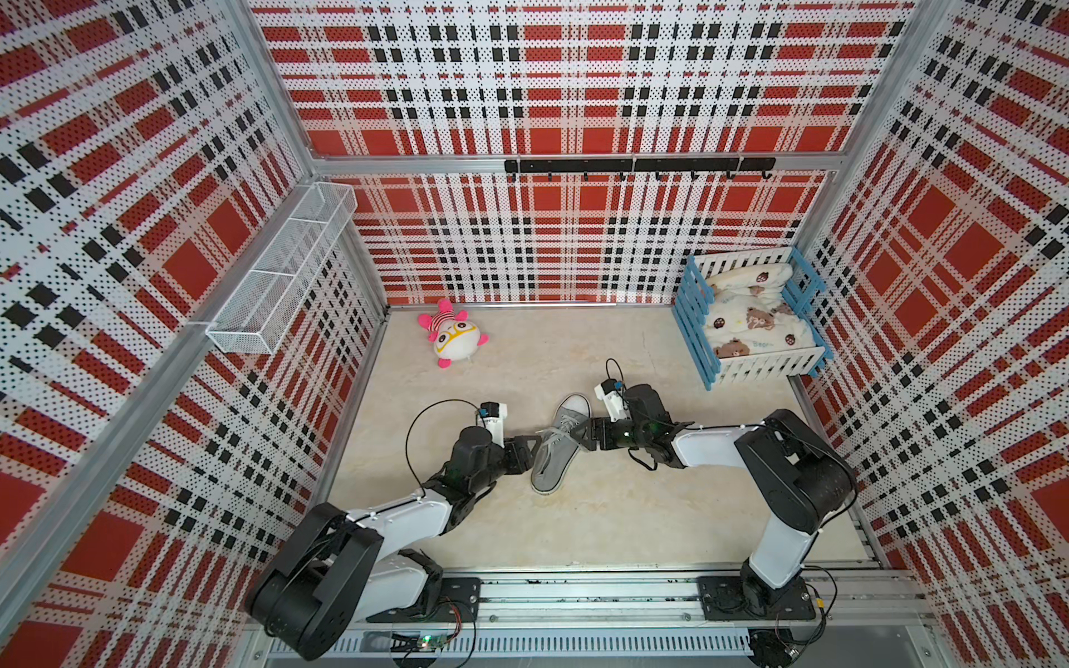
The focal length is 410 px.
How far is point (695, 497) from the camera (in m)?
0.880
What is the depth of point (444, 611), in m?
0.731
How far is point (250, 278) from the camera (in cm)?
70.0
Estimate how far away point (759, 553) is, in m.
0.626
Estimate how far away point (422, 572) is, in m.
0.636
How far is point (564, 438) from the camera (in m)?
0.906
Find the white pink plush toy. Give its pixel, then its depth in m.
(453, 336), 1.061 m
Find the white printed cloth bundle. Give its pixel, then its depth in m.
(748, 313), 1.063 m
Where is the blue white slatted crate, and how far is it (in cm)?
(734, 371), 102.1 cm
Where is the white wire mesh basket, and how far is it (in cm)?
(248, 323), 69.1 cm
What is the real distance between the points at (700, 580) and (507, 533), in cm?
38.0
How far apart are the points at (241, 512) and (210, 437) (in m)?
0.161
